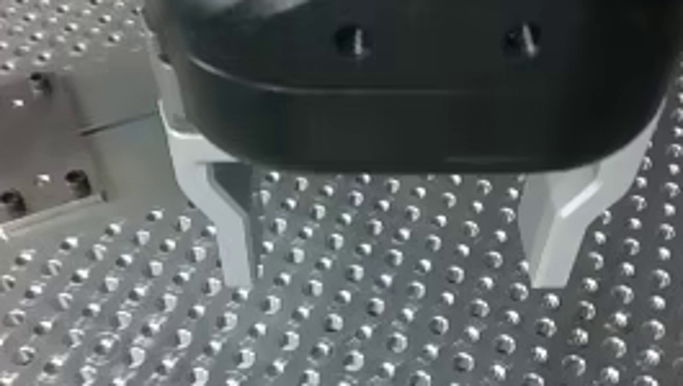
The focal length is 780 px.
Question: Give me the depth of pixel (356, 204). In meters, please.
Answer: Roughly 0.376 m.

Question: How far away from the viewer does pixel (112, 207) sit, in meters?
Answer: Roughly 0.371 m.

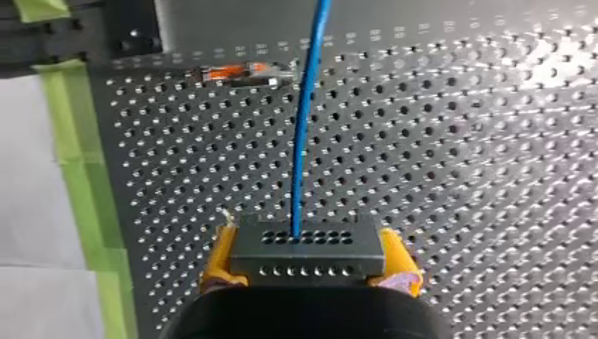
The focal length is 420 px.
Question: Give me the depth of pixel (545, 33). In meters, please.
Answer: Roughly 0.342 m.

Question: How far away from the viewer does pixel (418, 21) sit, in meters?
Answer: Roughly 0.354 m.

